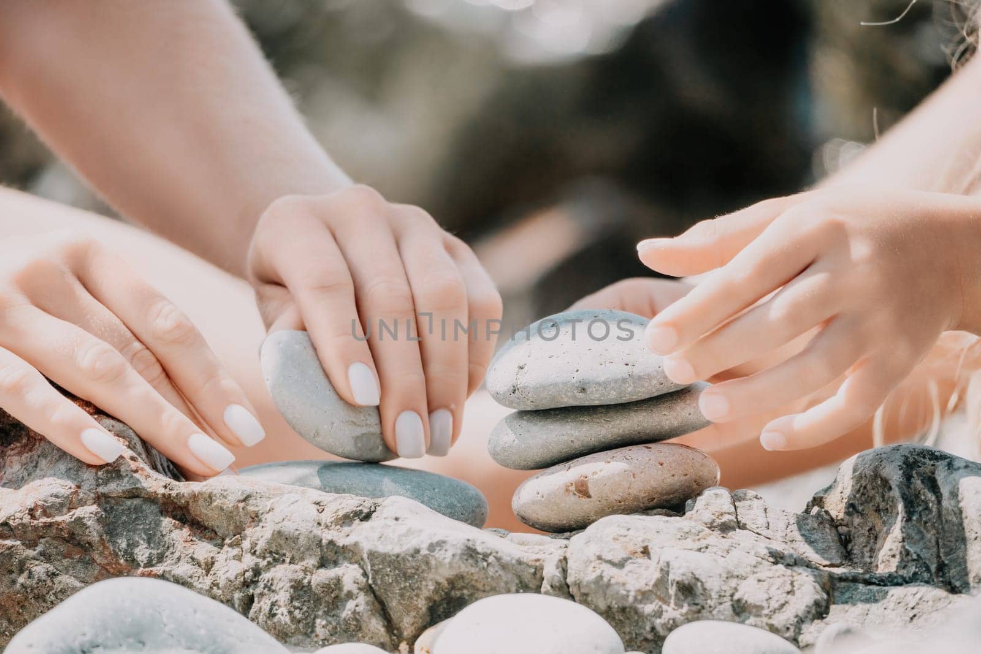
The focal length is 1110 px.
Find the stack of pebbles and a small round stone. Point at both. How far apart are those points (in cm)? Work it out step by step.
Stack of pebbles: pixel (346, 438), depth ≈ 38.5 cm
Small round stone: pixel (380, 485), depth ≈ 37.2 cm
Offset across the image ≈ 1.9 cm
Depth offset = 38.5 - 37.2 = 1.3 cm
Straight-line distance = √(offset across the image² + depth offset²) = √(1.9² + 1.3²) = 2.3 cm
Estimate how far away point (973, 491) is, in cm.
30.8
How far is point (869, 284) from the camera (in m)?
0.32
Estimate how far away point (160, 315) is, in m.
0.38
